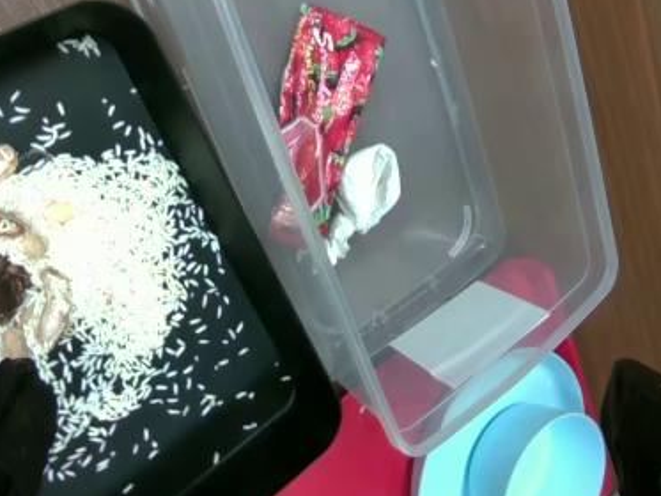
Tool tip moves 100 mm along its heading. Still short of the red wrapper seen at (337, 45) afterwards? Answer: Yes.
